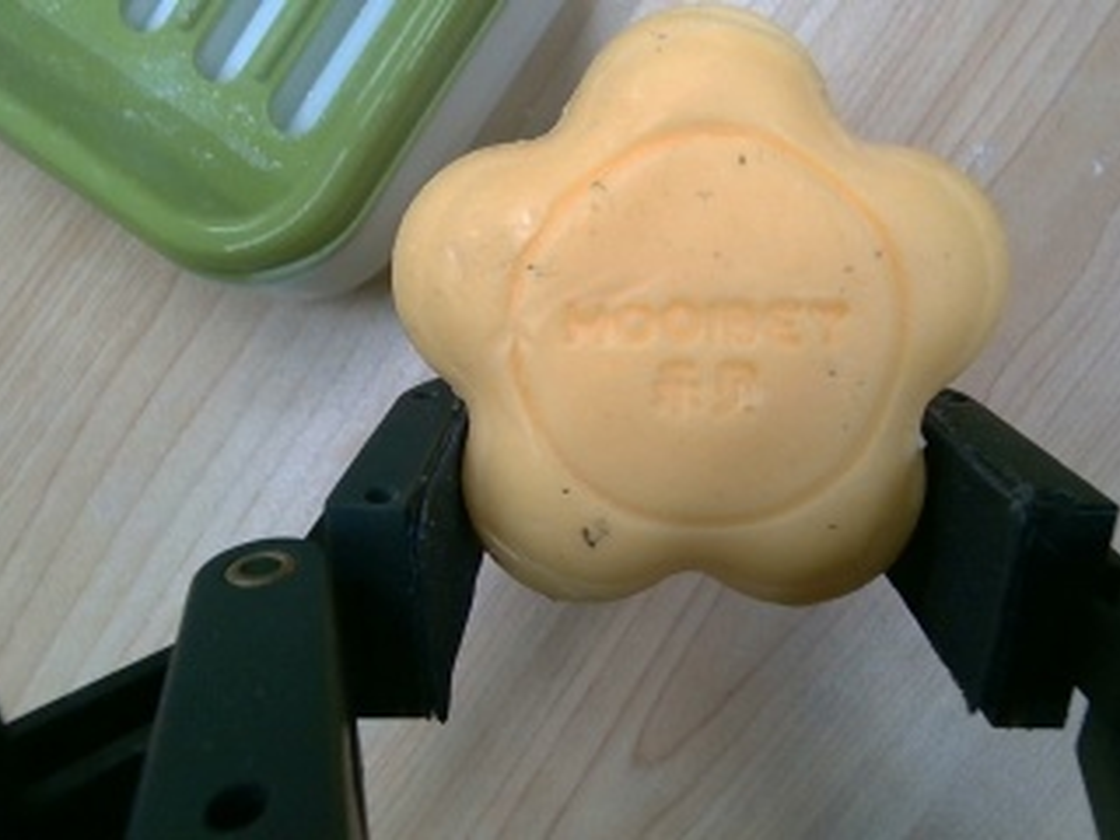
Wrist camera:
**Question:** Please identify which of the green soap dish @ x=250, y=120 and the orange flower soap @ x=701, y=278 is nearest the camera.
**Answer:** orange flower soap

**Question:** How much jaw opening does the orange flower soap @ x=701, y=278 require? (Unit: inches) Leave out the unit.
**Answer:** 2.1

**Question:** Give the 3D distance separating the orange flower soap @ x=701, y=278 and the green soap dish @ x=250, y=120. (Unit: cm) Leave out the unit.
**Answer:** 11.0

